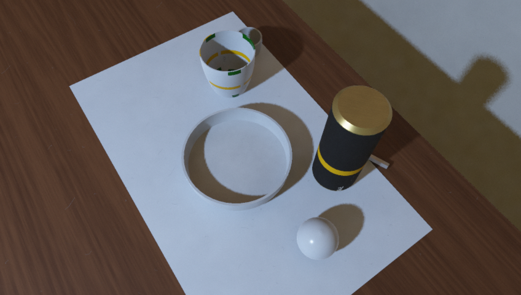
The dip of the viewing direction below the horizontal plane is 61 degrees.
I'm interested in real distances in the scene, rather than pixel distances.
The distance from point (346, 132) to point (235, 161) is 15.9 centimetres.
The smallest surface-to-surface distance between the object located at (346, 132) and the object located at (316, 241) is 4.3 centimetres.
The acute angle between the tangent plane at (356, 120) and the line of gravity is 90 degrees.
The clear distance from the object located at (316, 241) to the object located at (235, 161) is 4.4 centimetres.
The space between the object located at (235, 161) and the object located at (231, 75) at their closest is 2.8 centimetres.
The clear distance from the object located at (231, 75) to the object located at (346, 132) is 12.2 centimetres.
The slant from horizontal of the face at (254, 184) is 0 degrees.
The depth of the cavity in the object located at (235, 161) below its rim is 2.0 centimetres.
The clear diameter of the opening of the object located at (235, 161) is 11.9 centimetres.
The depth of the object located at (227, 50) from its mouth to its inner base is 6.1 centimetres.
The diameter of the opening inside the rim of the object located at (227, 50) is 6.5 centimetres.
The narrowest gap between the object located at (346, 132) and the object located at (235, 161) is 2.6 centimetres.
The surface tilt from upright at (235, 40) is 3 degrees.
